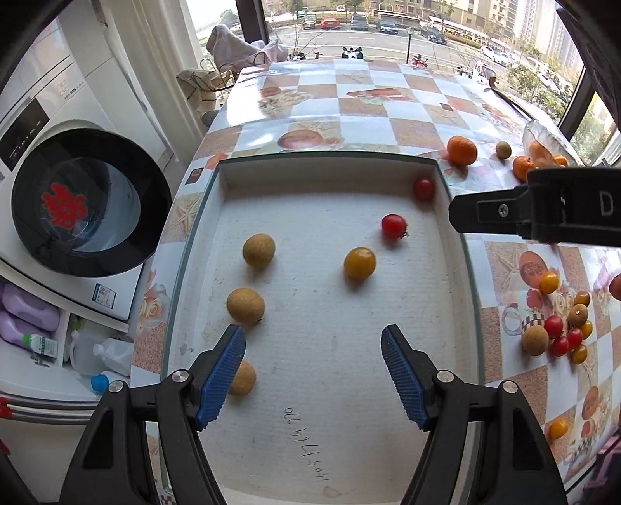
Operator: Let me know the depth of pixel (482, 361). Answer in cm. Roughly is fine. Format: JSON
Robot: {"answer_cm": 11}
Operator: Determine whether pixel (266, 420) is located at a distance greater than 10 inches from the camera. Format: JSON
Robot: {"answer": false}
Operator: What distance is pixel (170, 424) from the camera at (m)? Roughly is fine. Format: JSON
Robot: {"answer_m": 0.05}
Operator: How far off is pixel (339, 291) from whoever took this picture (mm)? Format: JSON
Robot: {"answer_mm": 174}
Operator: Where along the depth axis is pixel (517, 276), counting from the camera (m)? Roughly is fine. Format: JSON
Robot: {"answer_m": 0.17}
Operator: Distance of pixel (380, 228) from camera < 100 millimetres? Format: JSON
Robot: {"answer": false}
